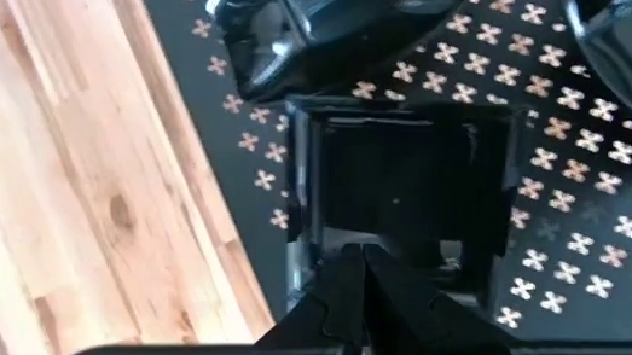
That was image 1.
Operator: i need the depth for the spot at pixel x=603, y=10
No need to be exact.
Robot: 13 centimeters
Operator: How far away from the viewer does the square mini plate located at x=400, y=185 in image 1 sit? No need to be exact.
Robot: 12 centimeters
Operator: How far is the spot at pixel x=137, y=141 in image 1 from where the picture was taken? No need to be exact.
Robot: 33 centimeters
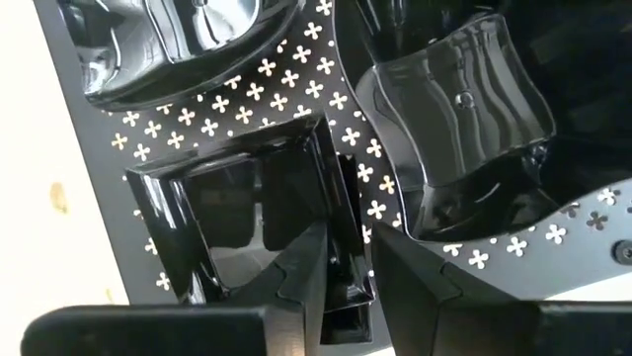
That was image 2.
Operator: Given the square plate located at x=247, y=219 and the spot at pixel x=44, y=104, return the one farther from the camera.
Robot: the spot at pixel x=44, y=104
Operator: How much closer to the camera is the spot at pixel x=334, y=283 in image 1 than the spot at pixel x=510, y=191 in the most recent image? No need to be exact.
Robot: 5 centimeters
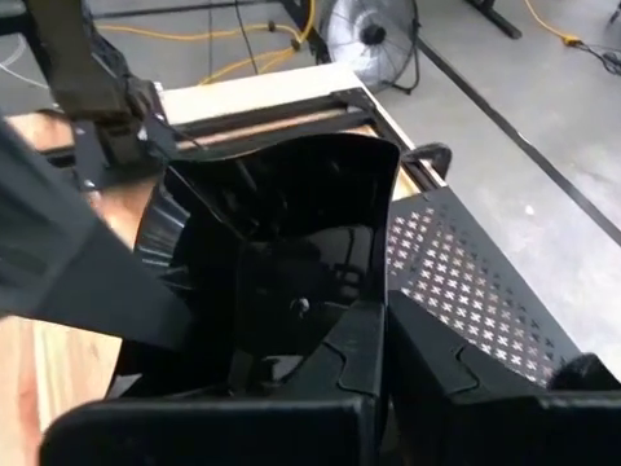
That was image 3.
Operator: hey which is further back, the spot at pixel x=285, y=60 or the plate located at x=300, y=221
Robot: the spot at pixel x=285, y=60
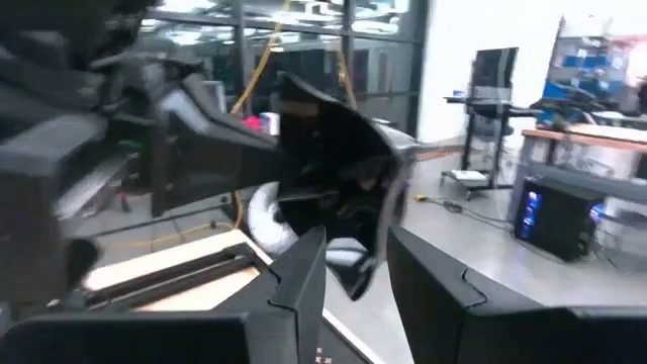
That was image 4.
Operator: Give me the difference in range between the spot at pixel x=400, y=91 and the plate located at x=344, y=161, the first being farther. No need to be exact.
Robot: 489 centimeters
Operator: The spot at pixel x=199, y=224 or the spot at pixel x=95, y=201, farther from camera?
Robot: the spot at pixel x=199, y=224
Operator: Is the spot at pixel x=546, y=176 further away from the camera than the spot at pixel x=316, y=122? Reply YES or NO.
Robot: YES
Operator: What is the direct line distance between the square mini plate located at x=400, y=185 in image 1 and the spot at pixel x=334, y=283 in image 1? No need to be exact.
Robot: 5 centimeters
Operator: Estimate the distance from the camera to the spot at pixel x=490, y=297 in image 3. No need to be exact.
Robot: 32 centimeters
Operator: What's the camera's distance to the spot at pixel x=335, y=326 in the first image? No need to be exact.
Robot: 6 centimeters
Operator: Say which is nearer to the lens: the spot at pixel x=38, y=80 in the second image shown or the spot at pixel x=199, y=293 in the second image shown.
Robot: the spot at pixel x=199, y=293 in the second image shown
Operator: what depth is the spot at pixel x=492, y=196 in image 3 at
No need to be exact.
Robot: 180 centimeters
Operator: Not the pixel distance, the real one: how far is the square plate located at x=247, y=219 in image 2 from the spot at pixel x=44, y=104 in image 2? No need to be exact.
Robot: 31 centimeters
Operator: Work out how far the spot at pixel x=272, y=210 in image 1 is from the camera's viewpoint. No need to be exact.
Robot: 15 centimeters
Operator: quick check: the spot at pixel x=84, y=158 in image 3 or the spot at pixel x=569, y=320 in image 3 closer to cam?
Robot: the spot at pixel x=84, y=158 in image 3
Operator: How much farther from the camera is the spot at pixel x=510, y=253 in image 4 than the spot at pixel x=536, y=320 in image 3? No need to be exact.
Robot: 212 centimeters
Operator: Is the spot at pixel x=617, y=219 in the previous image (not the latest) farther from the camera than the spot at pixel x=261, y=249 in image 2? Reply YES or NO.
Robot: YES
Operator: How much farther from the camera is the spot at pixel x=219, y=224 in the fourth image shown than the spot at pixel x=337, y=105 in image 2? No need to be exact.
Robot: 260 centimeters
